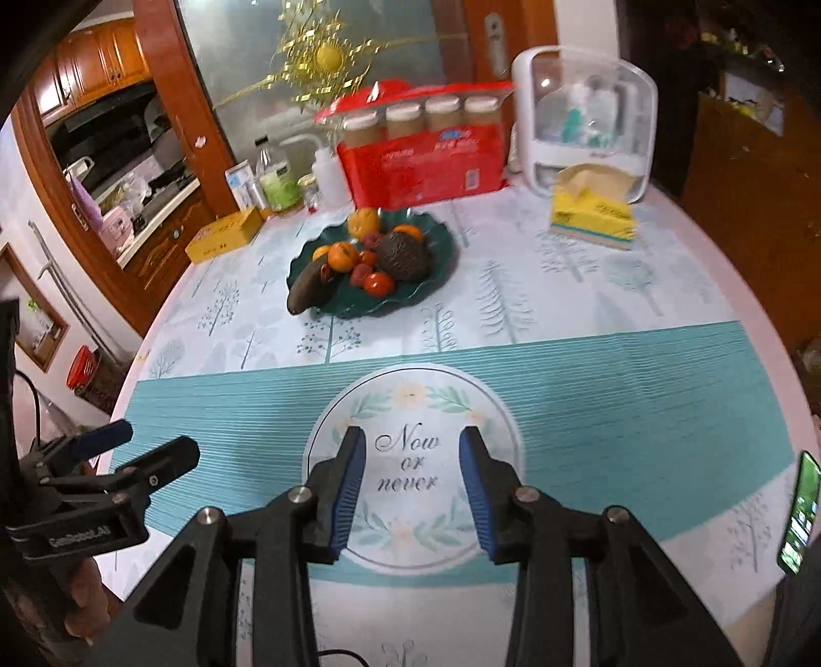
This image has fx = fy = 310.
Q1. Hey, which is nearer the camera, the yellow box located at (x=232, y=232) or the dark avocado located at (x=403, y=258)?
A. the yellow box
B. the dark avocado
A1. B

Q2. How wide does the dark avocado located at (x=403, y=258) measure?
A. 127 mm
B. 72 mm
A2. B

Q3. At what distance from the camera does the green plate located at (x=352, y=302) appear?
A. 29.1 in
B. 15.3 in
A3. B

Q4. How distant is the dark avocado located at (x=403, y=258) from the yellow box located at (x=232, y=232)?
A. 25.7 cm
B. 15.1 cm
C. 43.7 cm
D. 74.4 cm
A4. C

